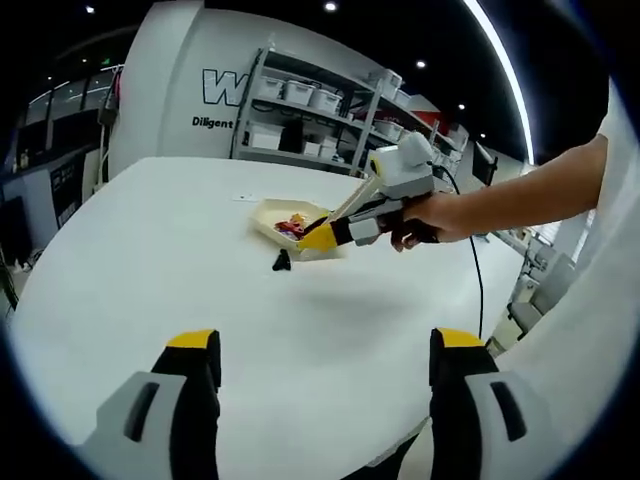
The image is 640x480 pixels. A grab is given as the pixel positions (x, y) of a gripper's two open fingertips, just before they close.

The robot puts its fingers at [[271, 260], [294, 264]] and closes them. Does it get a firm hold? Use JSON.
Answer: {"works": true}

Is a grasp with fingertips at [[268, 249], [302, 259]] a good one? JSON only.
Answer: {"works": false, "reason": "blocked"}

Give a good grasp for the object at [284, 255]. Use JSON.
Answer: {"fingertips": [[271, 258], [297, 266]]}

